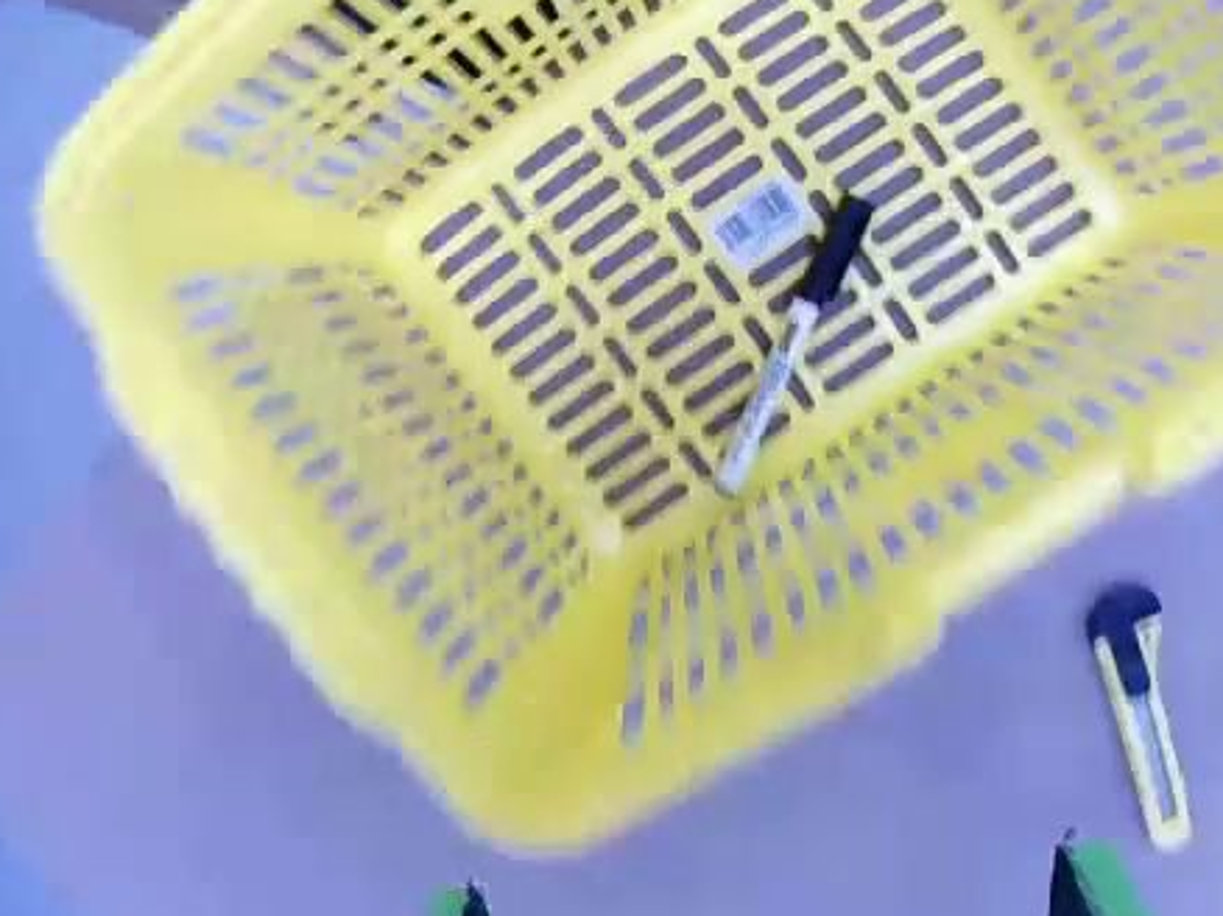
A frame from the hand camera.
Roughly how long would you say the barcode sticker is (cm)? 4.0
